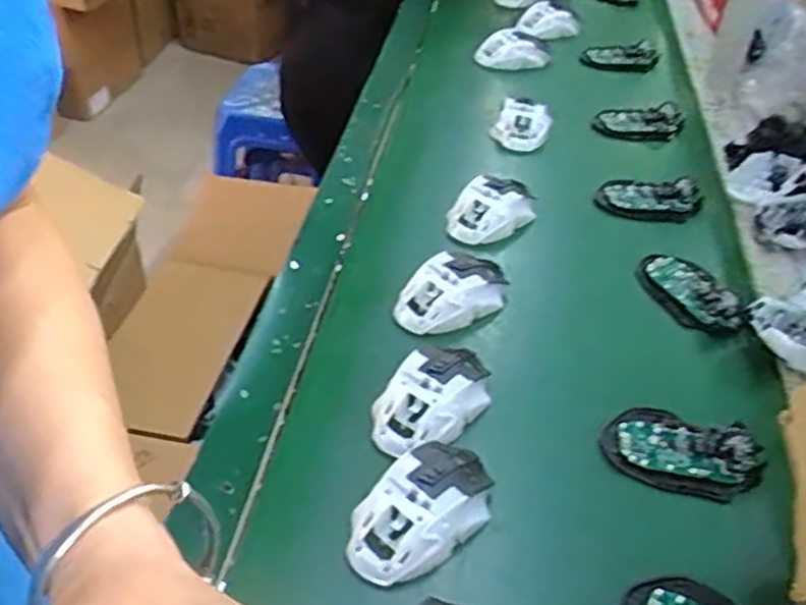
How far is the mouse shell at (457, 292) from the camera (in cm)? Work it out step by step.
Edge pixels: (394, 321), (500, 267)
True size ≈ 10.8 cm
Size in pixels = √((500 - 394)² + (321 - 267)²) = 119 px
Focal length ≈ 750 px
Distance from the camera = focal length · true size / size in pixels = 750 · 10.8 / 119 = 68.1 cm
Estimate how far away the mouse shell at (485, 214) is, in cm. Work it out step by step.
Edge pixels: (446, 214), (536, 215)
True size ≈ 9.4 cm
Size in pixels = √((536 - 446)² + (215 - 214)²) = 90 px
Distance from the camera = focal length · true size / size in pixels = 750 · 9.4 / 90 = 78.3 cm
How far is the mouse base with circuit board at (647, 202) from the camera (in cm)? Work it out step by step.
Edge pixels: (592, 199), (703, 199)
True size ≈ 12.2 cm
Size in pixels = 703 - 592 = 111 px
Distance from the camera = focal length · true size / size in pixels = 750 · 12.2 / 111 = 82.4 cm
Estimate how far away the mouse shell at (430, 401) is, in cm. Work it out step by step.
Edge pixels: (372, 403), (490, 403)
True size ≈ 9.2 cm
Size in pixels = 490 - 372 = 118 px
Distance from the camera = focal length · true size / size in pixels = 750 · 9.2 / 118 = 58.5 cm
